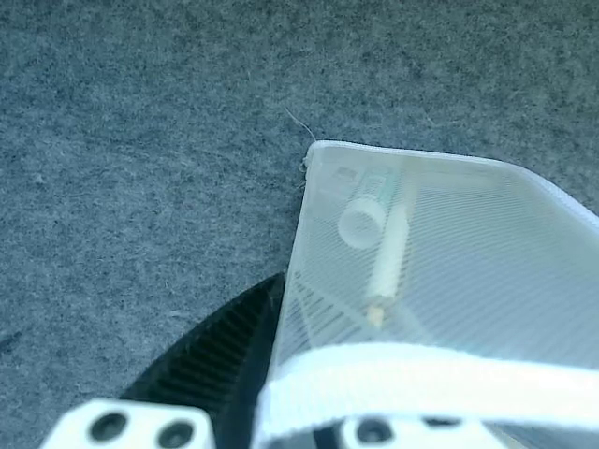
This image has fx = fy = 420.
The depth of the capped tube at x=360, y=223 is 24.0 centimetres.
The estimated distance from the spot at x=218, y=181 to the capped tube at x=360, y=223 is 8.6 centimetres.
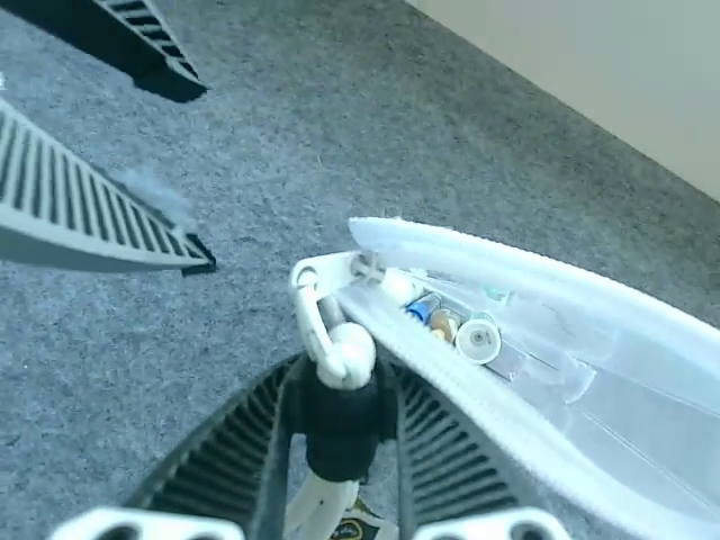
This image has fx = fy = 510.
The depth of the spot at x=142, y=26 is 13.5 centimetres.
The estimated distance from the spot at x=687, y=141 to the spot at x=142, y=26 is 44.9 centimetres.
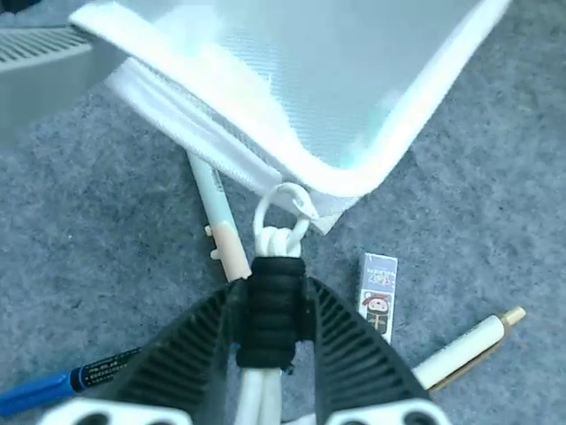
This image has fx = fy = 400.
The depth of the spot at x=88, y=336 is 19.6 centimetres.
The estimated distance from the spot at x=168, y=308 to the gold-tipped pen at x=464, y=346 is 14.2 centimetres.
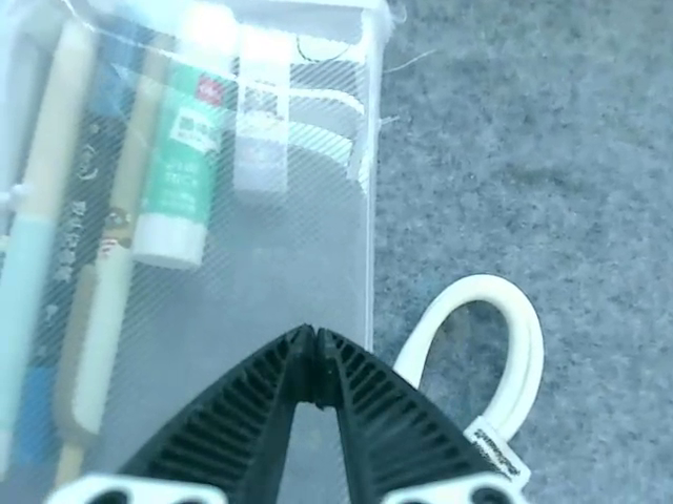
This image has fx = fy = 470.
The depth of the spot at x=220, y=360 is 13.4 centimetres.
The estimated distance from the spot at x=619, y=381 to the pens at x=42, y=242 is 17.9 centimetres.
